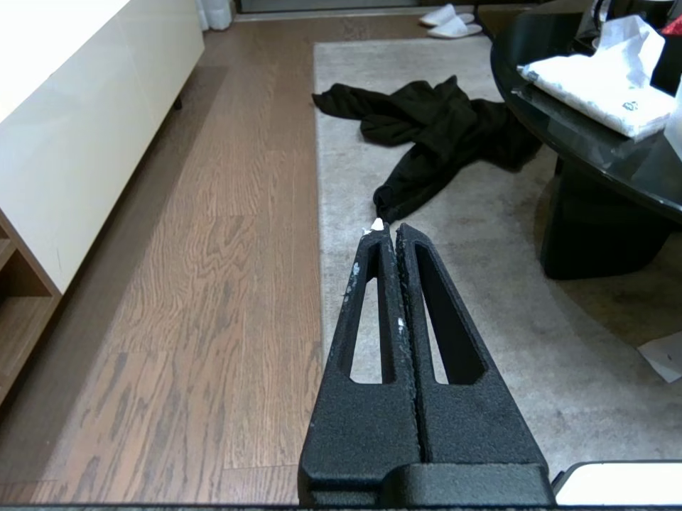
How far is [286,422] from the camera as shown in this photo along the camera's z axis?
0.765 meters

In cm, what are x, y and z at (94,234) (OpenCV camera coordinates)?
(-48.2, -4.1, 93.5)

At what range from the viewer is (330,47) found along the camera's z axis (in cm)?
185.7

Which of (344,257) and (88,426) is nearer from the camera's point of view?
(88,426)

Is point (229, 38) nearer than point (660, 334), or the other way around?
point (660, 334)

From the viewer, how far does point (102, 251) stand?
1064 mm

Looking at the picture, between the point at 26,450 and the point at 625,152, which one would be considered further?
the point at 26,450

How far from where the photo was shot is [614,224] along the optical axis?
2.802 ft

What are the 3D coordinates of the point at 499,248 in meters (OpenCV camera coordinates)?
(0.349, -0.015, 1.024)

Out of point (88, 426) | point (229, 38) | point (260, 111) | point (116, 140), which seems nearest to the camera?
point (88, 426)

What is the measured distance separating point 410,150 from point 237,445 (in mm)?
845

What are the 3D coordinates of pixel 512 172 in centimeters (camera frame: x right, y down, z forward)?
(44.7, -21.6, 121.3)

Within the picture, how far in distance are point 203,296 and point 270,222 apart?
0.252 meters

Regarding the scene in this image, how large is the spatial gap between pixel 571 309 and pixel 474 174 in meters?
0.458

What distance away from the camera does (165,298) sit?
96.3 cm

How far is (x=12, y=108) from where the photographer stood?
0.724 metres

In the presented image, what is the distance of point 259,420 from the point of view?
2.524 feet

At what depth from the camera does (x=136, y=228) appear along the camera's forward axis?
111.9 cm

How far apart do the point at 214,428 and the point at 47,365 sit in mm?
348

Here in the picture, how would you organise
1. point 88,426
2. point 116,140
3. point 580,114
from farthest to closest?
1. point 116,140
2. point 88,426
3. point 580,114

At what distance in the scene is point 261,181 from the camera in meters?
1.236

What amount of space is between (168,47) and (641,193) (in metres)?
1.238

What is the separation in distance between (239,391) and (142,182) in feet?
2.311
